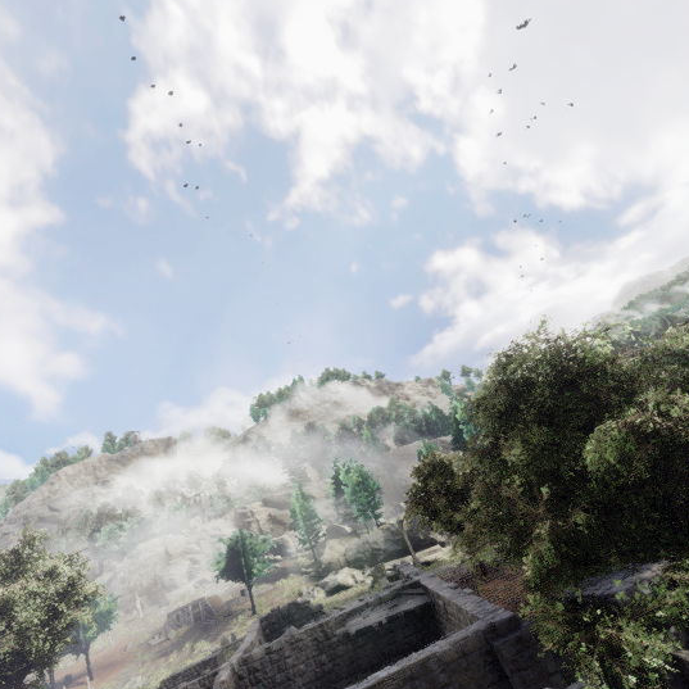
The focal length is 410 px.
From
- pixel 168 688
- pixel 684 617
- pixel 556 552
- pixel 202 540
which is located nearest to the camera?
pixel 684 617

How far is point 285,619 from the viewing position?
2651 centimetres

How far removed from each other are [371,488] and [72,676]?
4299 cm

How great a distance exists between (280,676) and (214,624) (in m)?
33.9

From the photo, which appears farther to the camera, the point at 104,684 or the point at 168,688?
the point at 104,684

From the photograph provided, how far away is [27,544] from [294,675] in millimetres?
17010

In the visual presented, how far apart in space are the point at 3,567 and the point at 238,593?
130ft

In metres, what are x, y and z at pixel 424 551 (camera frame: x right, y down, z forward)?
(8.06, 21.54, 40.93)

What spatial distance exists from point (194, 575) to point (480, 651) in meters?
76.9

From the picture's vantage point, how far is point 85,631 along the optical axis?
4461 cm

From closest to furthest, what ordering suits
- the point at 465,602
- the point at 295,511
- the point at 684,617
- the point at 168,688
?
the point at 684,617 → the point at 465,602 → the point at 168,688 → the point at 295,511

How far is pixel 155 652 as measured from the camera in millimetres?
43934

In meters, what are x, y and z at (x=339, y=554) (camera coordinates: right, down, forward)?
(-0.70, 26.65, 49.43)

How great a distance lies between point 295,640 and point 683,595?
681 inches

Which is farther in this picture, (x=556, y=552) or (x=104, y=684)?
(x=104, y=684)

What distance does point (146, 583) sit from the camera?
72.5 metres

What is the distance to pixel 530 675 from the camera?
9.98m

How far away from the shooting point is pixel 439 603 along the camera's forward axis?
51.8 feet

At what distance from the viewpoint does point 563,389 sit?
8853 millimetres

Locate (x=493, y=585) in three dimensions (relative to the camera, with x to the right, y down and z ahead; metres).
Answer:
(8.18, 13.56, 22.12)

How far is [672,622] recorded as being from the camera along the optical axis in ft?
18.9

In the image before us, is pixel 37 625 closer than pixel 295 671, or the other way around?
pixel 295 671

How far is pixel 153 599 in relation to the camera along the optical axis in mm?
70674
